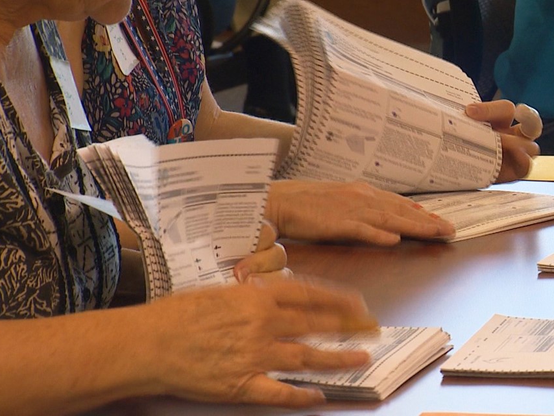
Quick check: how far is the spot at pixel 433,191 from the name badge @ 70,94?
About 1.7 ft.
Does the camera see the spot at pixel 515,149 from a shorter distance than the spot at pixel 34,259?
No.
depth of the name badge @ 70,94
About 5.1 ft.
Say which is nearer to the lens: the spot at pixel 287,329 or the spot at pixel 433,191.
The spot at pixel 287,329.
